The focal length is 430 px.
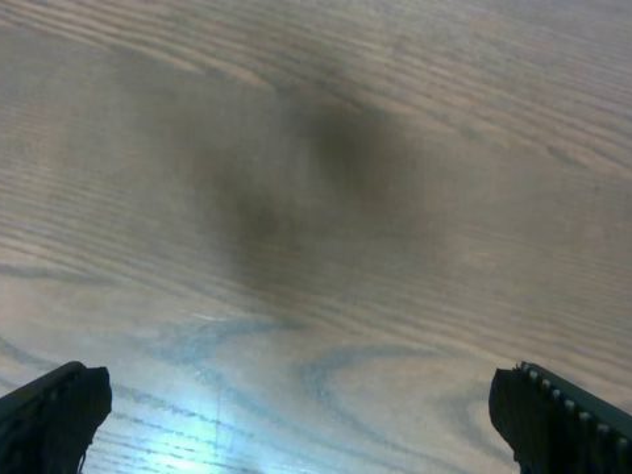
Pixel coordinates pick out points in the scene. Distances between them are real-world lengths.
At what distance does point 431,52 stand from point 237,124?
18.5cm

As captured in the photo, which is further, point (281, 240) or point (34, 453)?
point (281, 240)

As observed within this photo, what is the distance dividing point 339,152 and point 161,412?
23.7cm

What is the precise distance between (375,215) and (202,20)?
223 mm

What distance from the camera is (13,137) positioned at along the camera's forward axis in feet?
1.05

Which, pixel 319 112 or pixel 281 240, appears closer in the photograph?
pixel 281 240

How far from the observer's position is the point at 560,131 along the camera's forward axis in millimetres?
381

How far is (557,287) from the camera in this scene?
0.35 m

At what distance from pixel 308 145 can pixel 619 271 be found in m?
0.28

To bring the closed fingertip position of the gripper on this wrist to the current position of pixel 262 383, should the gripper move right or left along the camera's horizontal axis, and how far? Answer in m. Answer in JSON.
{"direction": "left", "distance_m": 0.035}

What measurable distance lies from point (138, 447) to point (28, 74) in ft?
0.98

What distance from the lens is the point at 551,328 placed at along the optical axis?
1.116 ft

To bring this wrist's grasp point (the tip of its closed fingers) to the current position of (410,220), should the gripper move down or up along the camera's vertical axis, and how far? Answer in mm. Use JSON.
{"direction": "up", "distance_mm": 47}

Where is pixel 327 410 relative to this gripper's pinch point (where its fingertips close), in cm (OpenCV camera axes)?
(1.2, 9.0, 21.1)

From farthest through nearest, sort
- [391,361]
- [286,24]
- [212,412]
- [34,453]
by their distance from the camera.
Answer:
1. [286,24]
2. [391,361]
3. [212,412]
4. [34,453]

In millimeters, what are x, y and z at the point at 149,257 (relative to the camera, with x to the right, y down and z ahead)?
(-124, 15, 314)

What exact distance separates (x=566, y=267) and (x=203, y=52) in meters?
0.35

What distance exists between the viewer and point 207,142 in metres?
0.34

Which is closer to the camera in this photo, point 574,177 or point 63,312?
point 63,312

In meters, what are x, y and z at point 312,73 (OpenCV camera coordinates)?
(-0.003, -0.139, 0.364)

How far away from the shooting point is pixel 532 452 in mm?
85

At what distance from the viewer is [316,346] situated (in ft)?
1.03

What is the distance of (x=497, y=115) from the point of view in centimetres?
37.6

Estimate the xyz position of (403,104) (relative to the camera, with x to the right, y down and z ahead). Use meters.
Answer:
(0.074, -0.113, 0.367)

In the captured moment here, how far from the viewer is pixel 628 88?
0.40 meters

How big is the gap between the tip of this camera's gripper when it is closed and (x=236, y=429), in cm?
23.1

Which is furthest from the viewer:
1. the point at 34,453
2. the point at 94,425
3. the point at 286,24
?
the point at 286,24
